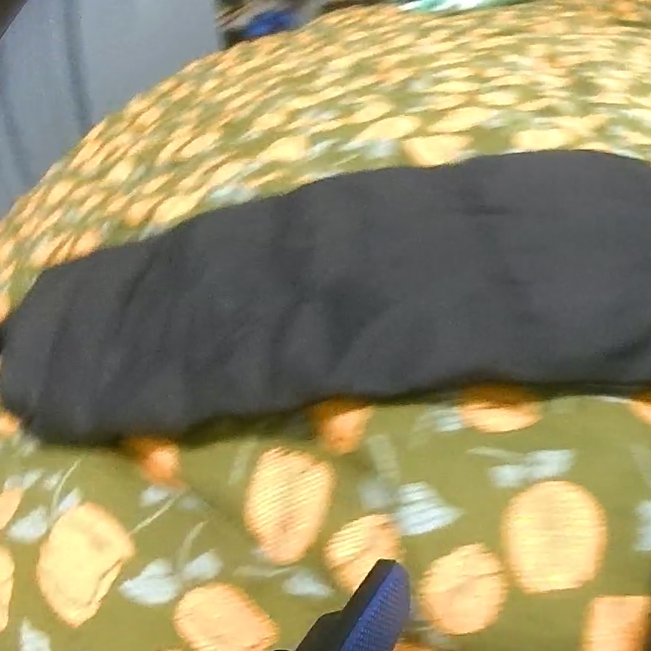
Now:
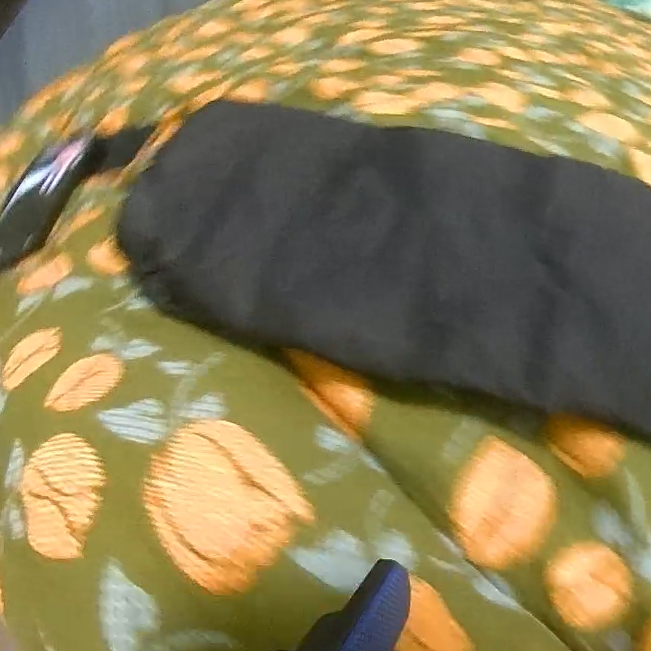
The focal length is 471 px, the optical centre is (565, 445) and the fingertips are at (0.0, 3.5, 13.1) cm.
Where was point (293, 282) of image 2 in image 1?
[108, 385]
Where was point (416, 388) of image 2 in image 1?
[205, 430]
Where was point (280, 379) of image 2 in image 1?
[118, 462]
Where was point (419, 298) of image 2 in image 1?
[188, 359]
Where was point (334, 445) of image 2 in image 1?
[159, 499]
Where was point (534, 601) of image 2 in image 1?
[335, 584]
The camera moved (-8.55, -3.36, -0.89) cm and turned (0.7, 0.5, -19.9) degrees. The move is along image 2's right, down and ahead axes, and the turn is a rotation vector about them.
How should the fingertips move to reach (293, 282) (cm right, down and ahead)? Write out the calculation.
Same point in image 1: (108, 385)
Lens distortion: too large to triangulate
Depth ~ 13.9 cm
Right of the camera ~ -9.6 cm
Down from the camera ~ -5.8 cm
From the fingertips = (right, down, depth) - fingertips = (-9.6, -5.8, 13.9) - (0.0, 3.5, 13.1) = (-9.6, -9.3, 0.8) cm
Is that point where the fingertips would close? no
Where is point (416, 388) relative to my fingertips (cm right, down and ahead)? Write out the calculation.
Same point in image 1: (205, 430)
Lens distortion: too large to triangulate
Depth ~ 15.9 cm
Right of the camera ~ -5.2 cm
Down from the camera ~ -2.0 cm
From the fingertips = (right, down, depth) - fingertips = (-5.2, -2.0, 15.9) - (0.0, 3.5, 13.1) = (-5.2, -5.5, 2.8) cm
Is that point where the fingertips would close? no
